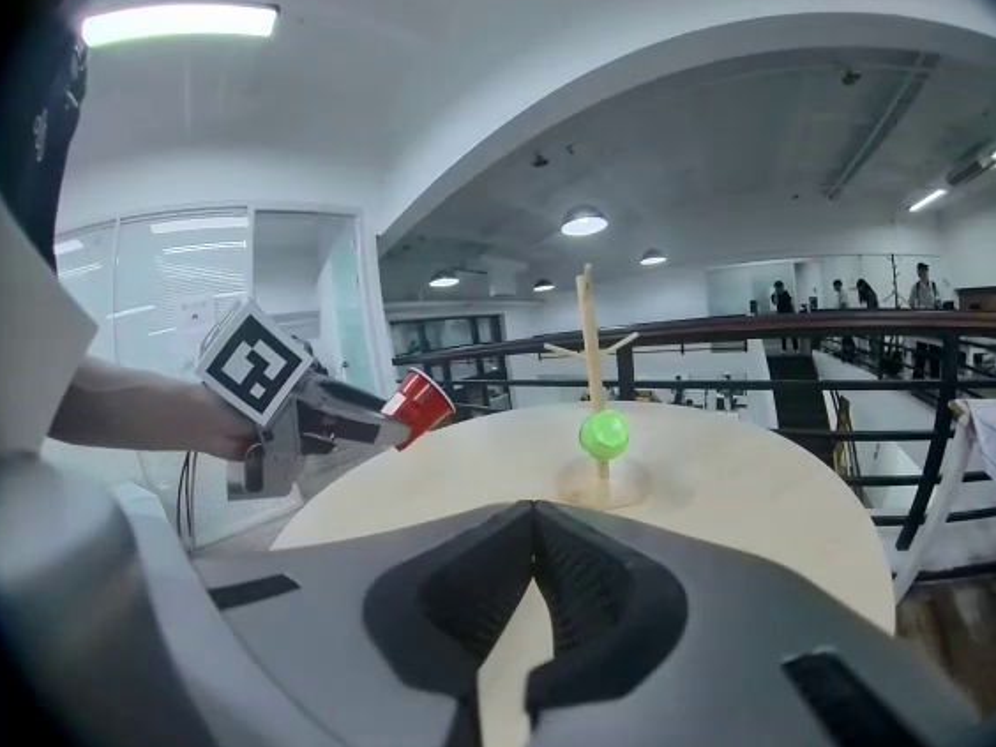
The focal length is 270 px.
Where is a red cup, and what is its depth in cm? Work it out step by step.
Position in the image: (415, 403)
Opposite edges: (398, 388), (428, 430)
Apparent span = sqrt((428 - 398)^2 + (430 - 388)^2) = 52 px
Physical span: about 5.7 cm
Distance = focal length * physical span / apparent span = 270 * 5.7 / 52 = 29.6 cm
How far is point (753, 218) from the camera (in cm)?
395.7
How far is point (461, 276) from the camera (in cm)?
490.4
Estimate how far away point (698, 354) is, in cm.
552.2
